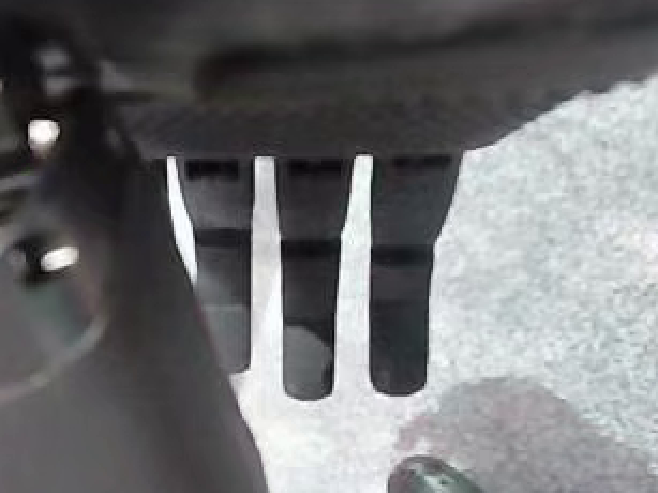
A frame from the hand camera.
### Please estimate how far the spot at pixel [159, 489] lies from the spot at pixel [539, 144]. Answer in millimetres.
Best guess: 551 millimetres.

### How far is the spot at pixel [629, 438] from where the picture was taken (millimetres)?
539 millimetres from the camera.

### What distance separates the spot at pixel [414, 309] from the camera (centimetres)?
Around 14.9 centimetres.

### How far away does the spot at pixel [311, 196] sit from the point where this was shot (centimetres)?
13.5 centimetres from the camera.

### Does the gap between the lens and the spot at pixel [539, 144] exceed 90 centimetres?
No

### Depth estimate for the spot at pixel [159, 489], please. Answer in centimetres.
6.2 centimetres or so.

